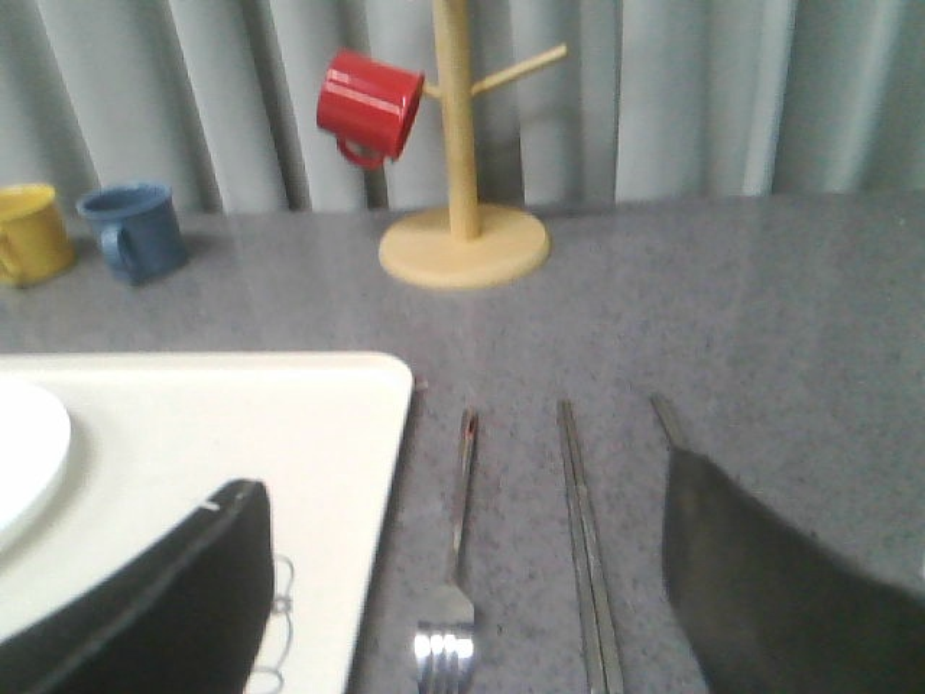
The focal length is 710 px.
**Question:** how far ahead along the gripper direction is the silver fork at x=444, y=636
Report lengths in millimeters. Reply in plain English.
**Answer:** The approach-axis offset between the TCP and the silver fork at x=444, y=636 is 146 mm.

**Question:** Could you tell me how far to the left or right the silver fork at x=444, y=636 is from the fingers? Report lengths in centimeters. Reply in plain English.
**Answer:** The left/right displacement of the silver fork at x=444, y=636 relative to the tool tip is 1.0 cm left.

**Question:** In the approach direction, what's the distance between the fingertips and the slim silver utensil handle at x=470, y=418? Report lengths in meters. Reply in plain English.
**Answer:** To be level with the slim silver utensil handle at x=470, y=418, the gripper must still advance 0.283 m.

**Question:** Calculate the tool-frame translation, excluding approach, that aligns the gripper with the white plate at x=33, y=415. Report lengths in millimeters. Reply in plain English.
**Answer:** To line the gripper up with the white plate at x=33, y=415 in its own frame, it should move 262 mm left and 130 mm down.

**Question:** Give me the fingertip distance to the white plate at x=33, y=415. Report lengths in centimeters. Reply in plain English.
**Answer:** The distance from the fingertips to the white plate at x=33, y=415 is 41.2 cm.

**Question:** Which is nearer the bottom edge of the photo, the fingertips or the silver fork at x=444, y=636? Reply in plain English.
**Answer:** The silver fork at x=444, y=636 is closer to the bottom edge than the fingertips.

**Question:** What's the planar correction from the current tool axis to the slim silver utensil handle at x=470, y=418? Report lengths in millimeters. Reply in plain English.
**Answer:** In the end effector's frame, pointing the fingers straight at the slim silver utensil handle at x=470, y=418 calls for a shift of 2 mm right and 128 mm down.

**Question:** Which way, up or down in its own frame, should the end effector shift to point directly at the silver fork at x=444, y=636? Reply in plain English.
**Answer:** In gripper coordinates, the vertical direction toward the silver fork at x=444, y=636 is down.

